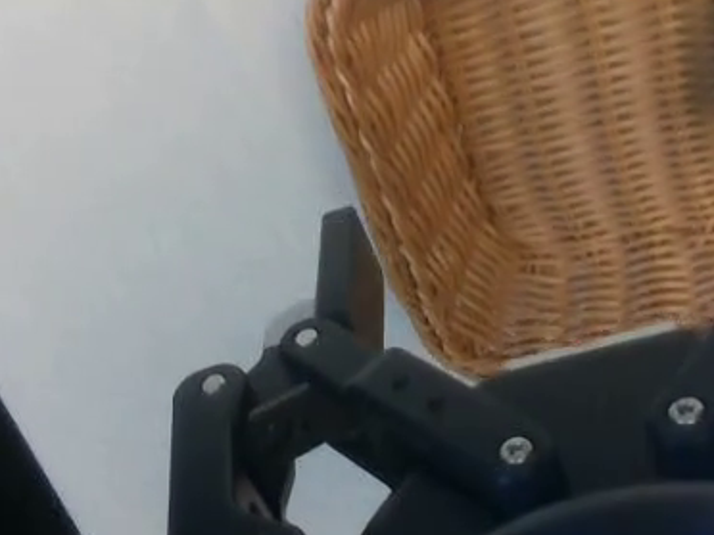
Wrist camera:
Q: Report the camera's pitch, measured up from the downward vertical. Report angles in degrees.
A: 36°
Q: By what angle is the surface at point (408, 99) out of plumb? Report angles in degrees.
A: 19°
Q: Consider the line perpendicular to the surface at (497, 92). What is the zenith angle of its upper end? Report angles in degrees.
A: 1°
